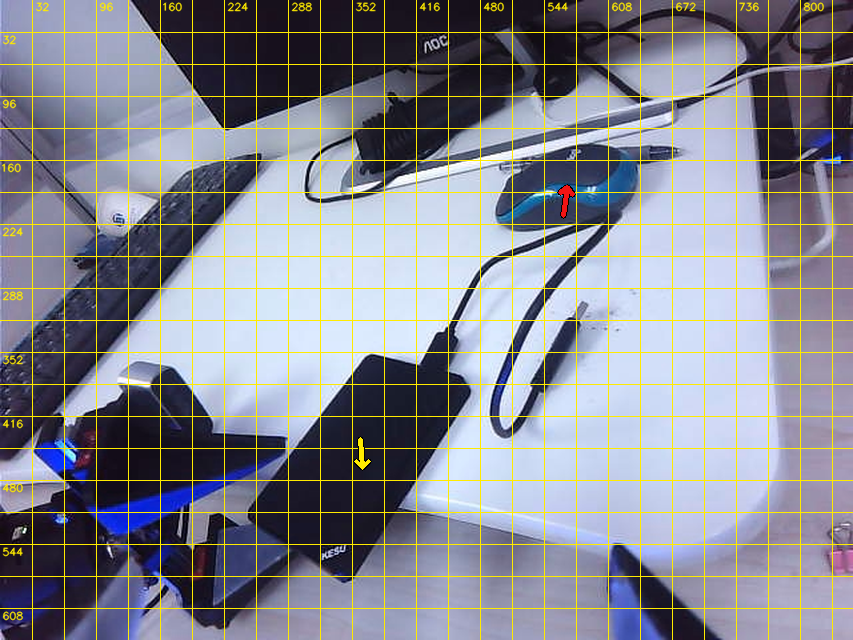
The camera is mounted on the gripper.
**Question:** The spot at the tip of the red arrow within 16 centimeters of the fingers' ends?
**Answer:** no

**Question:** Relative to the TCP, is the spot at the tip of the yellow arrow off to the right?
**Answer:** no

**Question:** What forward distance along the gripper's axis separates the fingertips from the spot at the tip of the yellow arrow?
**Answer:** 16.6 centimeters

